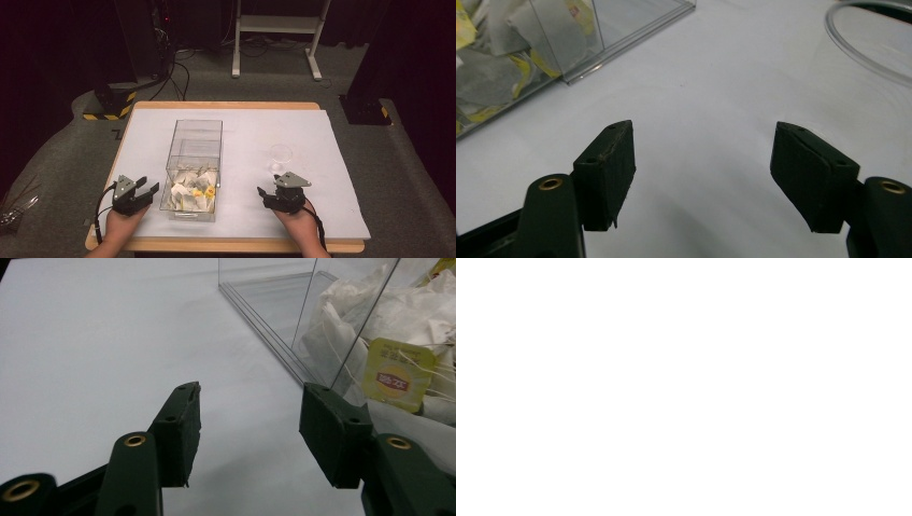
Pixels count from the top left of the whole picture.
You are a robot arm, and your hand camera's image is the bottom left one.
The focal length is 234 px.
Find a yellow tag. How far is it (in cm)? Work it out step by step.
Position in the image: (396, 373)
Edge pixels: (392, 404), (406, 343)
Apparent span = √((406 - 392)² + (404 - 343)²) = 63 px
Real span ≈ 2.9 cm
Depth = focal length × real span / apparent span = 234 × 2.9 / 63 = 10.8 cm
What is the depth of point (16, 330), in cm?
19.8
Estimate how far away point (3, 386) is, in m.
0.156
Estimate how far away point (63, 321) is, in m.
0.210
